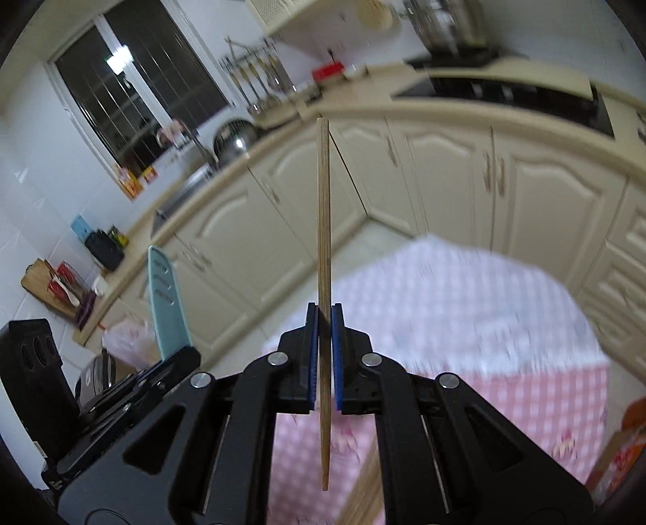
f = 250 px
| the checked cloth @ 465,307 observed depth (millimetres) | 305 |
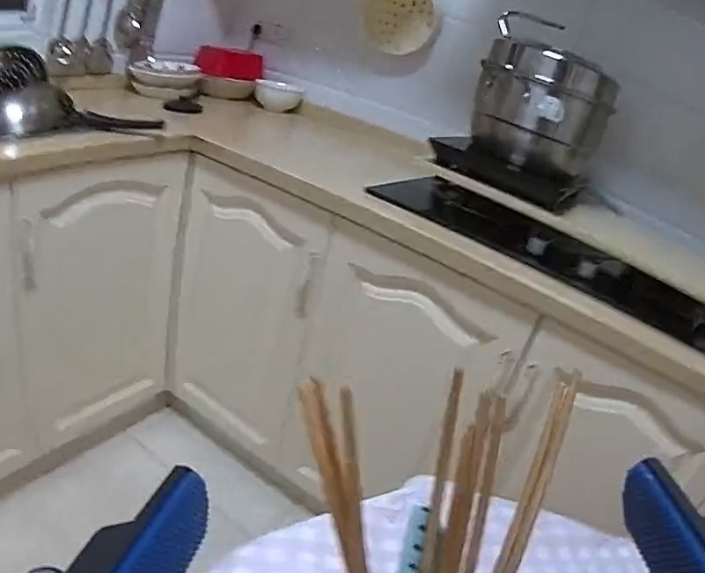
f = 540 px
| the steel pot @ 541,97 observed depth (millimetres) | 909 |
